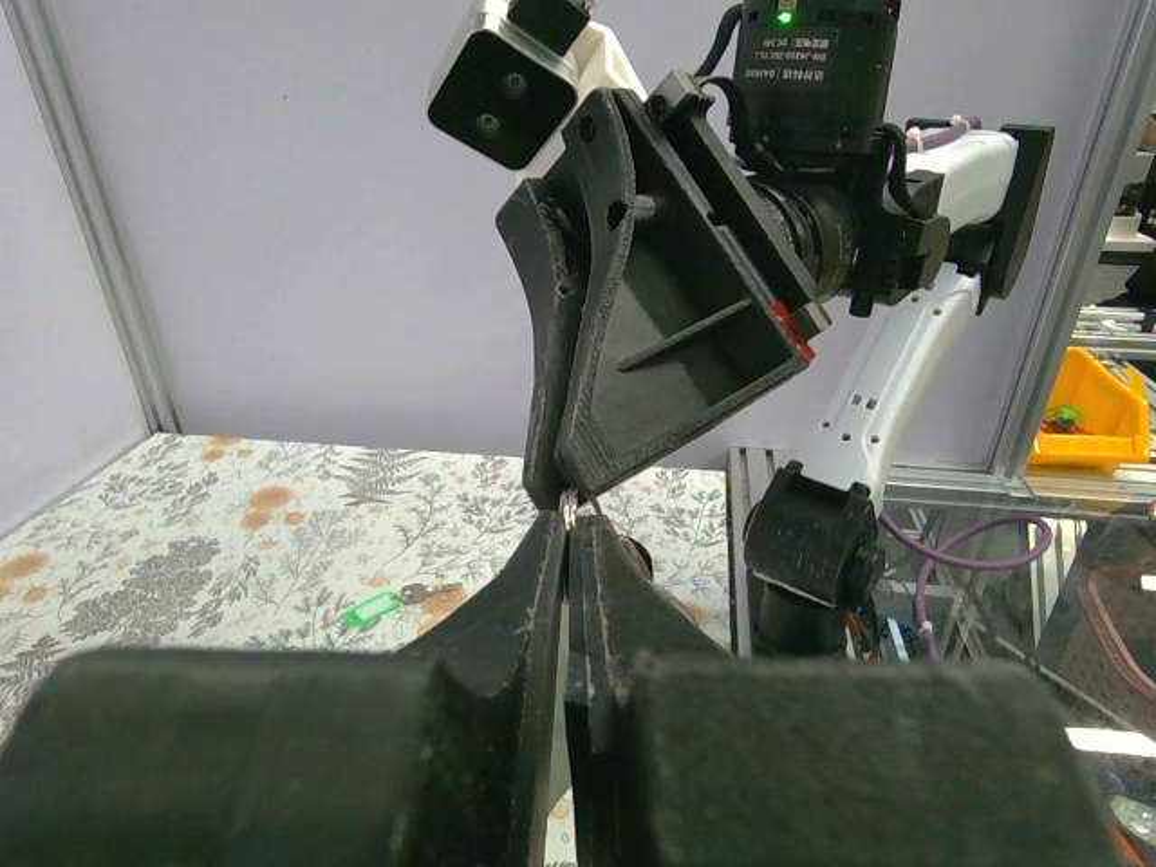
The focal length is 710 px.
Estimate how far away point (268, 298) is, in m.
0.823
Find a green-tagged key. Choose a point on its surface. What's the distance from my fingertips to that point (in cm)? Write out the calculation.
Where the fingertips would meet: at (564, 530), depth ≈ 14.9 cm
Green-tagged key: at (387, 604), depth ≈ 59.6 cm
Ahead = object depth − fingertip depth = 59.6 − 14.9 = 44.7 cm
Right of the fingertips ≈ -16.2 cm
Down from the fingertips ≈ 11.9 cm
Total distance = √(ahead² + right² + down²) = √(44.7² + (-16.2)² + 11.9²) = 49.0 cm
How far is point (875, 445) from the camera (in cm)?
46.9
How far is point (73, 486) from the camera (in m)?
0.769
